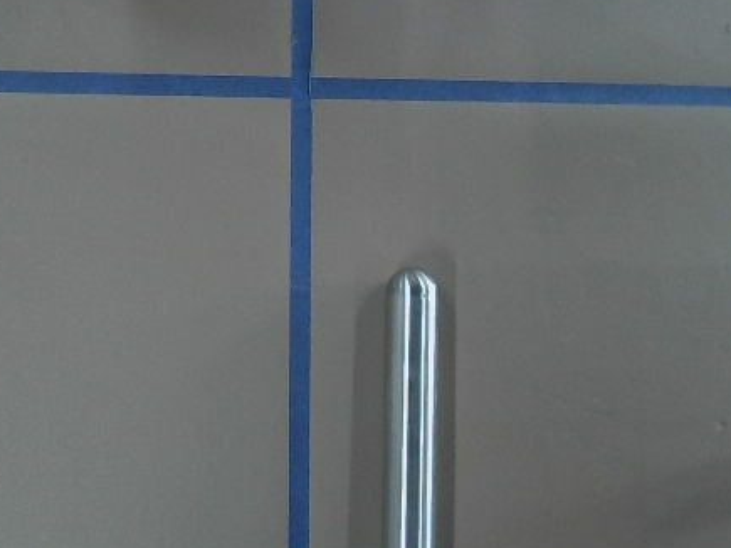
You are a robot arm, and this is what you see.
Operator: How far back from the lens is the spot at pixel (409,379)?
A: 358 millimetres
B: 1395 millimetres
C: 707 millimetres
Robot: A
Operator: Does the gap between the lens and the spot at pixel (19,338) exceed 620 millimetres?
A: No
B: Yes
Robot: A
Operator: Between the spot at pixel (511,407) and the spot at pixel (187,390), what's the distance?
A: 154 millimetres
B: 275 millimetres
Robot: A
